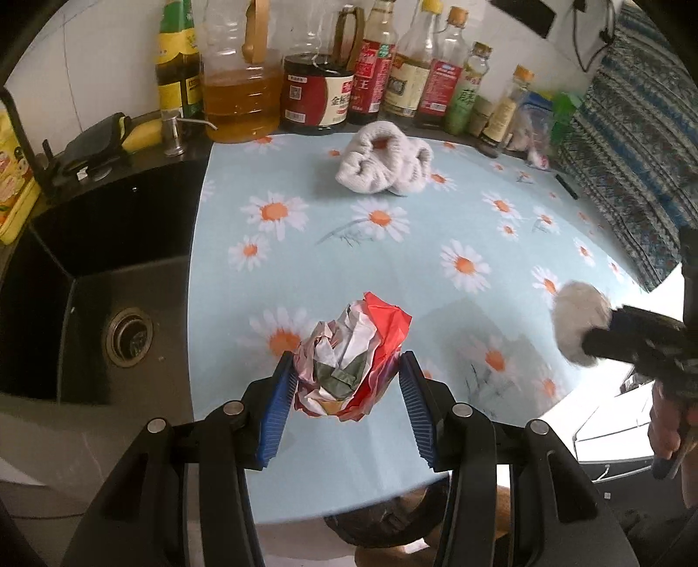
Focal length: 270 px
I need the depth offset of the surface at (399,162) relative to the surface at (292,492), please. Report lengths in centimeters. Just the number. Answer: 10.4
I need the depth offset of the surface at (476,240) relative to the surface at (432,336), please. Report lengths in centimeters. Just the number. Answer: 6.9
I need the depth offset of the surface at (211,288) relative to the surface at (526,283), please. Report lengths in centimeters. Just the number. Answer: -6.4
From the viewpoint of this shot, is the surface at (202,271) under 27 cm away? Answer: Yes
